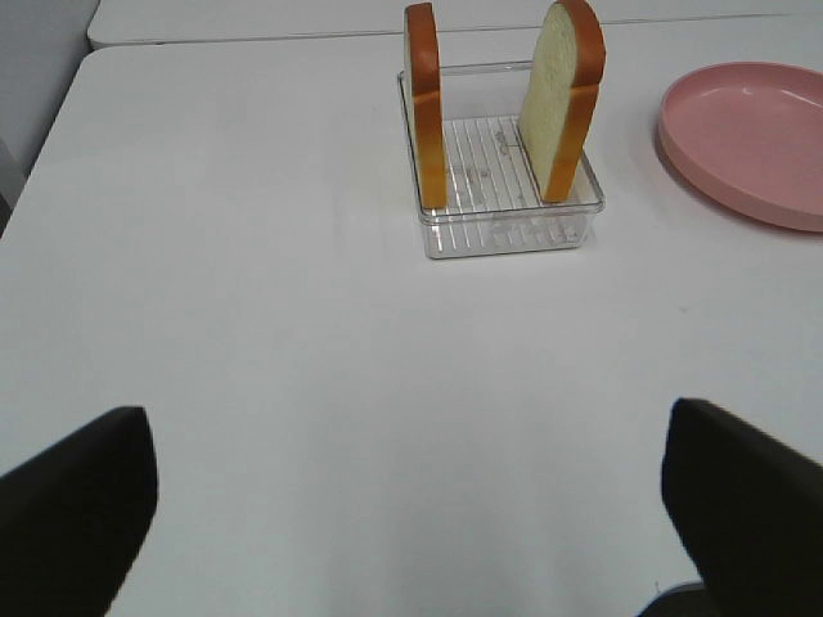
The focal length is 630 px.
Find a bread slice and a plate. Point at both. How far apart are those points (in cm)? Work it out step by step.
Bread slice: at (425, 109), depth ~ 44.8 cm
Plate: at (741, 122), depth ~ 58.0 cm
Offset across the image ~ 29.1 cm
Depth offset = 58.0 - 44.8 = 13.2 cm
Total distance = sqrt(offset across the image**2 + depth offset**2) = sqrt(29.1**2 + 13.2**2) = 32.0 cm
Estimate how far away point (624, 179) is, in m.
0.54
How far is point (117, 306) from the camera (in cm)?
45.4
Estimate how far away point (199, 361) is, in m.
0.42
